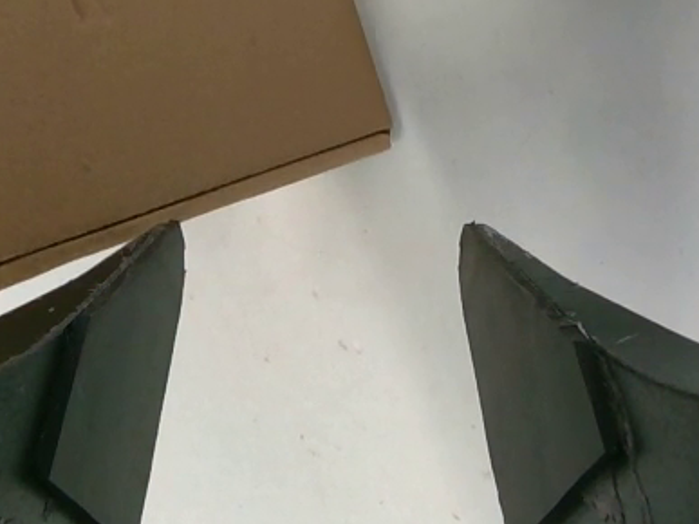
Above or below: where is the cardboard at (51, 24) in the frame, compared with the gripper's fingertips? above
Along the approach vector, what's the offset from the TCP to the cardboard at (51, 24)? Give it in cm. approximately 3.6 cm
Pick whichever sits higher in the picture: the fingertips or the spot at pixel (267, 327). the fingertips
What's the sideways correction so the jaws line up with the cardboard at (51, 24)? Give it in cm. 5.5 cm to the left
